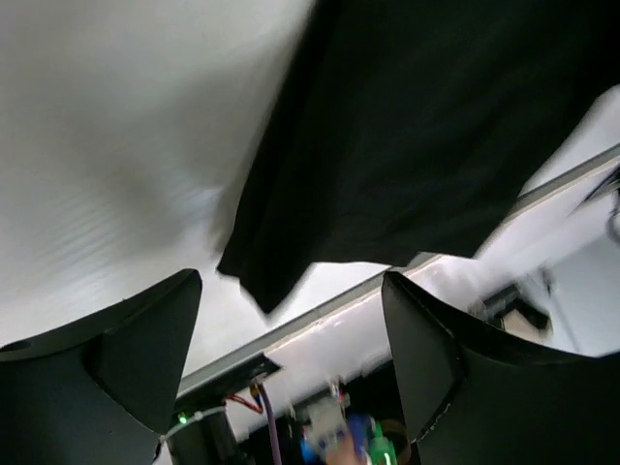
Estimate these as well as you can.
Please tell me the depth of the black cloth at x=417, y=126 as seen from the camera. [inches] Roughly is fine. 6
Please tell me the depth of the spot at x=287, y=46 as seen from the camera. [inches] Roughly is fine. 4
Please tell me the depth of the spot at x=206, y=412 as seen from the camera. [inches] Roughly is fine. 15
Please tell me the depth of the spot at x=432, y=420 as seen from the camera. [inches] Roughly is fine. 4
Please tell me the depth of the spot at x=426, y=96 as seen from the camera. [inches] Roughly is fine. 5
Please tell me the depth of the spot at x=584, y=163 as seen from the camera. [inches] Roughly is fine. 14
